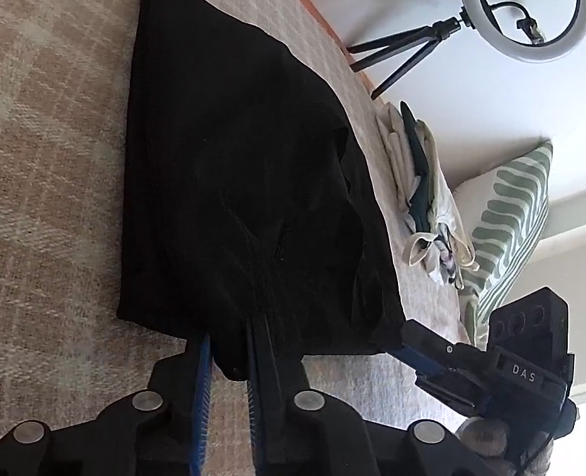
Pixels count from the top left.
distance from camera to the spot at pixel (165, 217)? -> 12.8 cm
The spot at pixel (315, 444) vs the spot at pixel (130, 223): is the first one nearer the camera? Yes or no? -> Yes
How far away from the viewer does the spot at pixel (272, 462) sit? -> 6.6 cm
